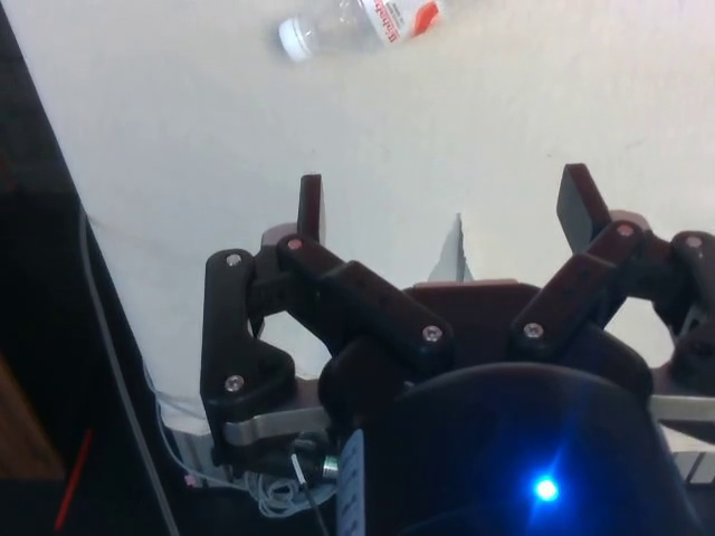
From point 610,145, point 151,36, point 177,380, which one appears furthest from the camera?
point 177,380

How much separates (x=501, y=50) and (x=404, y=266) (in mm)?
248

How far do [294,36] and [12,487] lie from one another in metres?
0.935

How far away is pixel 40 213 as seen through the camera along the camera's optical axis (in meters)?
1.567

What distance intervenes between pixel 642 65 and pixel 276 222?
364 mm

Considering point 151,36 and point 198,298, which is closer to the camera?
point 151,36

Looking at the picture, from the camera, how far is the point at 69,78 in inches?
23.43

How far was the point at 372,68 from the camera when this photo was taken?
1.901 ft

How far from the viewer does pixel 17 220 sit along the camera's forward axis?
1.551m

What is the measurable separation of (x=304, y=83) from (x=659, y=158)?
0.332m

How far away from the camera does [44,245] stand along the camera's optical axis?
1.507 meters

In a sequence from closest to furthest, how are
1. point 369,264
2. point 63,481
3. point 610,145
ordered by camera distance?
point 610,145 → point 369,264 → point 63,481

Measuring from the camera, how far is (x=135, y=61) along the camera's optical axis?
58.2 centimetres

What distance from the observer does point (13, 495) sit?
1.097m

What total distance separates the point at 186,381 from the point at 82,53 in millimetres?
434

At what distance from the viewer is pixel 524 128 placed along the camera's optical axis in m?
0.615

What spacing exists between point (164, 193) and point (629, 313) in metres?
0.519

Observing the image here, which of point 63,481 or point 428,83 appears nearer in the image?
point 428,83

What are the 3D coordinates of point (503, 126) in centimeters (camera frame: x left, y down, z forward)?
(-13.0, -13.9, 61.4)

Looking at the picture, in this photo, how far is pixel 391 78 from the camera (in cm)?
58.5

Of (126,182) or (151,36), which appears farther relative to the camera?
(126,182)

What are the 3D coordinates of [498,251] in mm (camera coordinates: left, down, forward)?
(-146, -30, 712)

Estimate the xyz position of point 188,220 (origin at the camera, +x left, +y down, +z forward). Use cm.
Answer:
(17.5, -6.1, 69.5)
